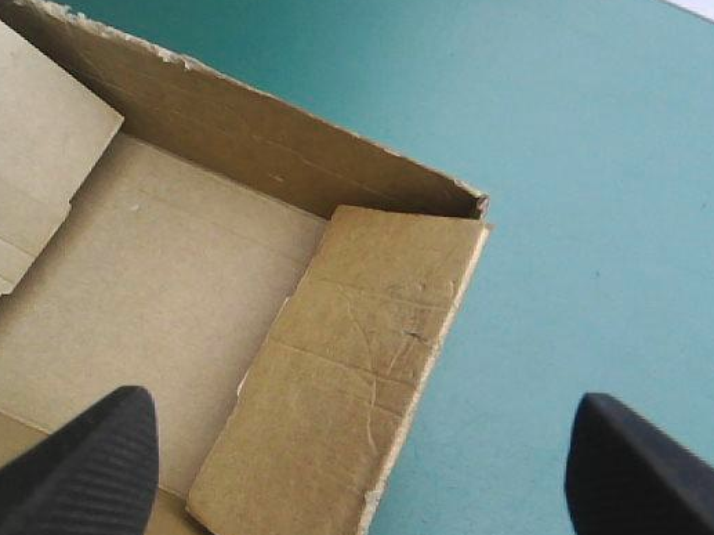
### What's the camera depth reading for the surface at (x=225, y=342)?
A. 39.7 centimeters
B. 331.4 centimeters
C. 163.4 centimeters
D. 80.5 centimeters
A

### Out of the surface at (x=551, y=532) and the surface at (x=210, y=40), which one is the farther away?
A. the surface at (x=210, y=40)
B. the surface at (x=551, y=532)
A

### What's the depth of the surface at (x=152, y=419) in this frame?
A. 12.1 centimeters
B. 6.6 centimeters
A

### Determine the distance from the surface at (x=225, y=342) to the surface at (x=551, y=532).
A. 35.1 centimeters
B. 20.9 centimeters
B

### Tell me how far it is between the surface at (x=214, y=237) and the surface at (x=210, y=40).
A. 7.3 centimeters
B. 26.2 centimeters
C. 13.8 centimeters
C

